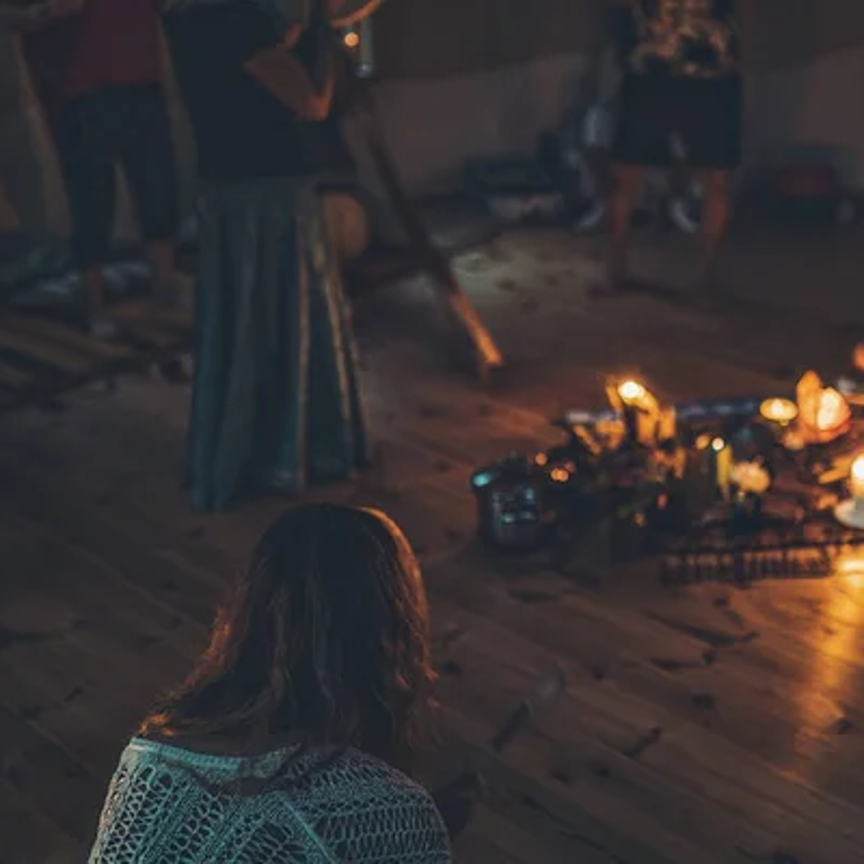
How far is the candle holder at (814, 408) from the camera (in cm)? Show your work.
Endpoints: (813, 370), (813, 444)
True size ≈ 26.3 cm
Apparent size = 444 − 370 = 74 px
Focal length ≈ 1510 px
Depth = focal length × true size / apparent size = 1510 × 26.3 / 74 = 536.7 cm
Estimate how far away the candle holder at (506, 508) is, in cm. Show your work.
Endpoints: (511, 455), (511, 551)
True size ≈ 31.2 cm
Apparent size = 551 − 455 = 96 px
Depth = focal length × true size / apparent size = 1510 × 31.2 / 96 = 490.8 cm
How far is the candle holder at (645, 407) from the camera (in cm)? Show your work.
Endpoints: (638, 378), (638, 443)
True size ≈ 22.3 cm
Apparent size = 443 − 378 = 65 px
Depth = focal length × true size / apparent size = 1510 × 22.3 / 65 = 518.0 cm
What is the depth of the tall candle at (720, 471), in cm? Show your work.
Endpoints: (719, 437), (723, 498)
True size ≈ 20.6 cm
Apparent size = √((723 − 719)² + (498 − 437)²) = 61 px
Depth = focal length × true size / apparent size = 1510 × 20.6 / 61 = 509.9 cm
